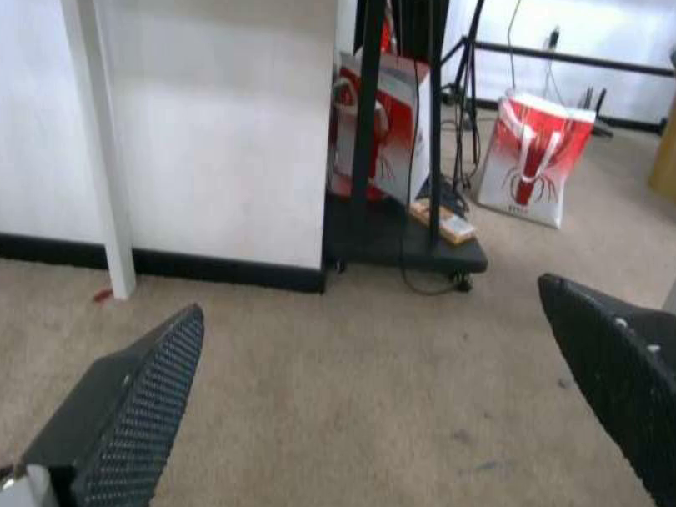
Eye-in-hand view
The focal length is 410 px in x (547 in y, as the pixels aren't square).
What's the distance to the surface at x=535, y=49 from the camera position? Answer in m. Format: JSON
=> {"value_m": 2.517}
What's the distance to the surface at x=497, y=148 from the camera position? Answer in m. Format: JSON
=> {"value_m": 1.412}
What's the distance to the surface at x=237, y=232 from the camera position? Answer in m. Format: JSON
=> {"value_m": 0.913}
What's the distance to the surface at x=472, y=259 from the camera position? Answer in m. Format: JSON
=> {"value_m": 1.021}
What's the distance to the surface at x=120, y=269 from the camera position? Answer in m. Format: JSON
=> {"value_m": 0.846}
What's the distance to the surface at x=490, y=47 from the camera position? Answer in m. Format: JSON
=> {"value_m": 2.530}
